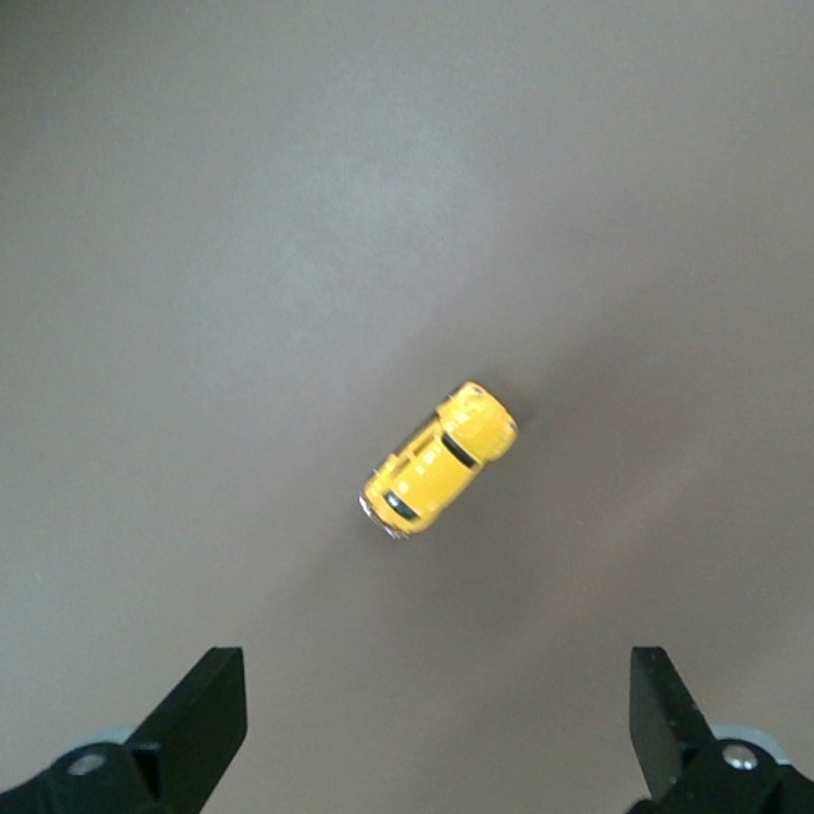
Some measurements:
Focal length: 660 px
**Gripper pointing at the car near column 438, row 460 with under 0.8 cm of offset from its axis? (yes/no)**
No.

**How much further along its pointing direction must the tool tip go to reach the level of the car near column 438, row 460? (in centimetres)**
Estimated 23.7 cm.

